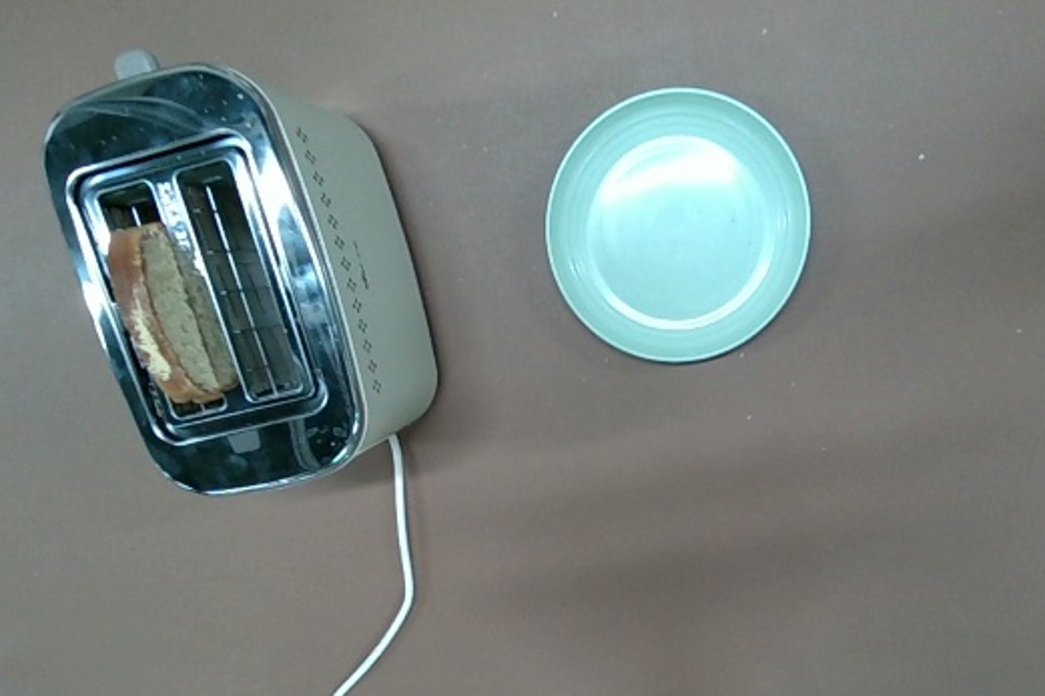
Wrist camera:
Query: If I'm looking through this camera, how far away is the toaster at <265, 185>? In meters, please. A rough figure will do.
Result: 0.44 m or so.
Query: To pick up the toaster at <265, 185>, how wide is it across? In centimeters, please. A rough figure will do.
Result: Just about 22 cm.
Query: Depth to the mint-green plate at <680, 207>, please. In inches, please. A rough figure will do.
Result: Roughly 23 in.
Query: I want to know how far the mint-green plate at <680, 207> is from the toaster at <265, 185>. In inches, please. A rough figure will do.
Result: Approximately 12 in.
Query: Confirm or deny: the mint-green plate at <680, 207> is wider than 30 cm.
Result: no
